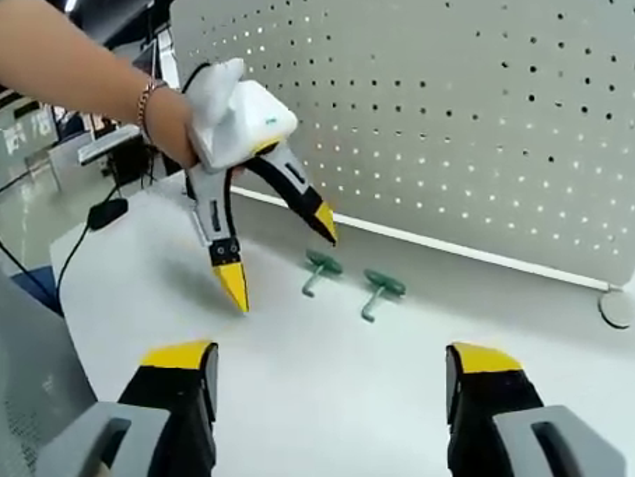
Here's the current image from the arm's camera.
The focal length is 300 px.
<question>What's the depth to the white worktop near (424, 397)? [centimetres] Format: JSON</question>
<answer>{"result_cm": 18.3}</answer>
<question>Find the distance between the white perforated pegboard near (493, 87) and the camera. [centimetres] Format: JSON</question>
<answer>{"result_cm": 19.8}</answer>
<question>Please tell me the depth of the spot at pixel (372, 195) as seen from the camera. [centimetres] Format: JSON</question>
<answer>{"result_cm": 34.0}</answer>
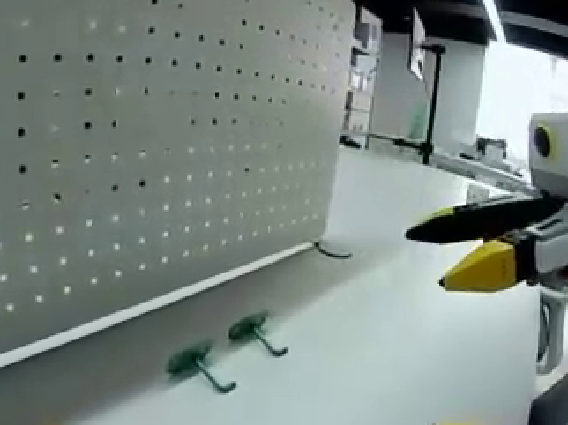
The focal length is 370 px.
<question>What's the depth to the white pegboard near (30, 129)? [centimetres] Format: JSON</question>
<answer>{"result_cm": 20.9}</answer>
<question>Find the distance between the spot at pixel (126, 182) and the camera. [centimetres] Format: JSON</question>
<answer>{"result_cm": 28.5}</answer>
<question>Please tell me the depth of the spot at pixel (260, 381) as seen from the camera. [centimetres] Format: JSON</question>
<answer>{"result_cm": 27.0}</answer>
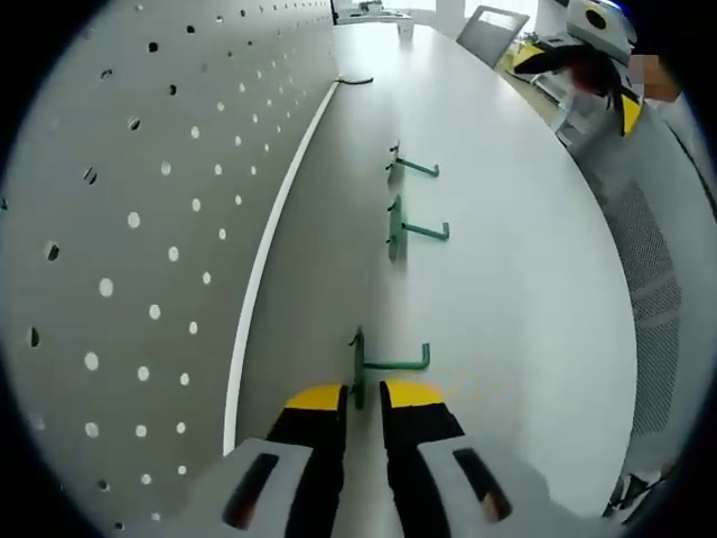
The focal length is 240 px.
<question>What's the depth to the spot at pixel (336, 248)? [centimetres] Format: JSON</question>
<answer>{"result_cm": 16.1}</answer>
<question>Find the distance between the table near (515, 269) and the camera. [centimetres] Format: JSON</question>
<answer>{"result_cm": 14.5}</answer>
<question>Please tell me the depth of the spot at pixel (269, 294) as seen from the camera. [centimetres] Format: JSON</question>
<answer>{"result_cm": 15.0}</answer>
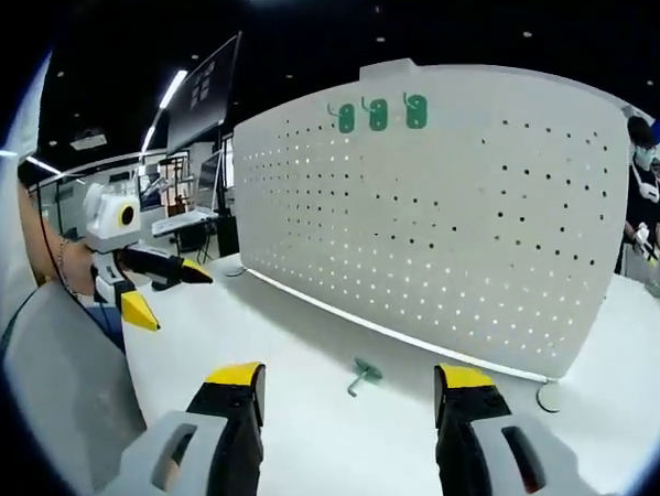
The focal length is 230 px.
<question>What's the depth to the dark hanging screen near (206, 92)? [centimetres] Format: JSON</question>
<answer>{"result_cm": 61.0}</answer>
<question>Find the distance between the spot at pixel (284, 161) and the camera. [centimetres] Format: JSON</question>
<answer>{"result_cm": 39.5}</answer>
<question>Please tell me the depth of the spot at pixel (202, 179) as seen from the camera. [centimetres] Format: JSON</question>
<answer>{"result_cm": 93.8}</answer>
